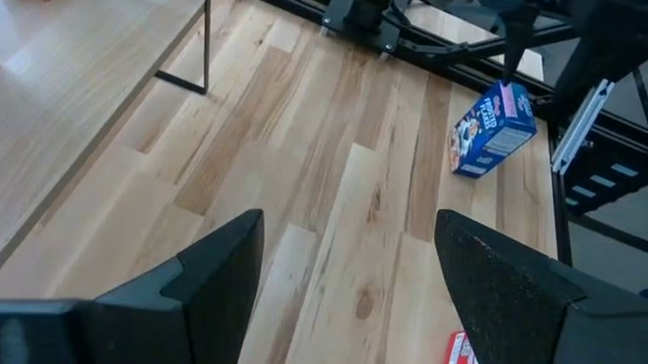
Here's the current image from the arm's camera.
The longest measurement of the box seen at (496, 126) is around 14 centimeters.
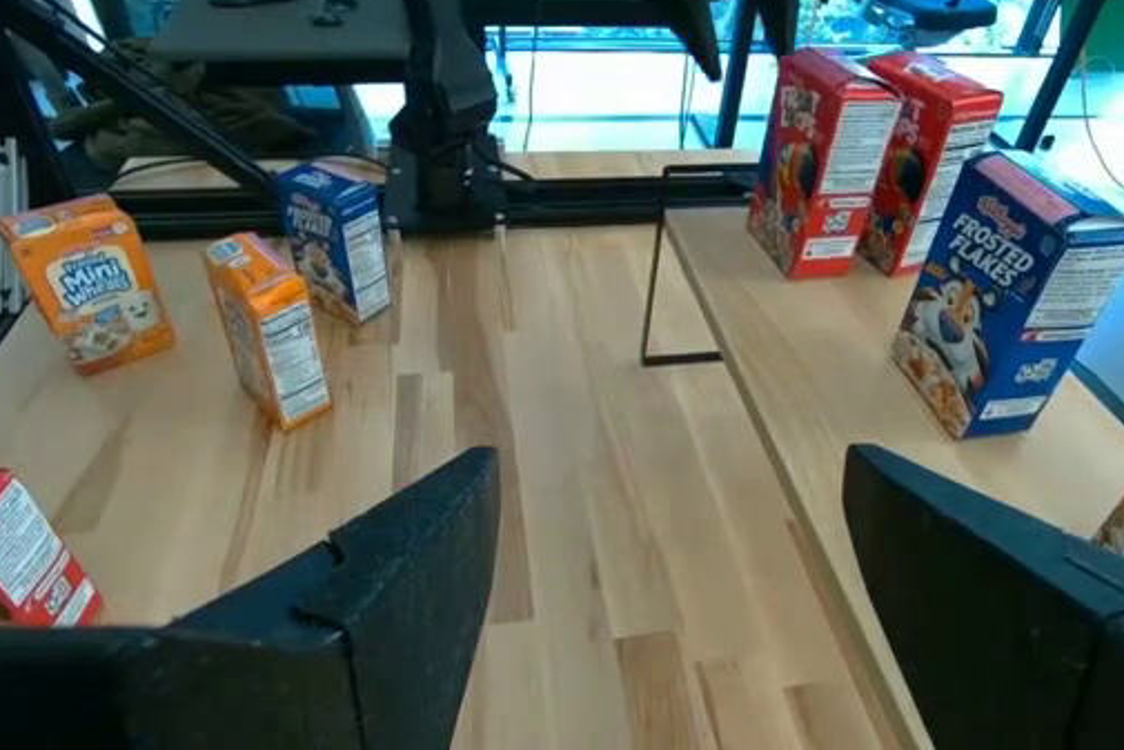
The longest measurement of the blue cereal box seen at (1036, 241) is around 13 centimeters.
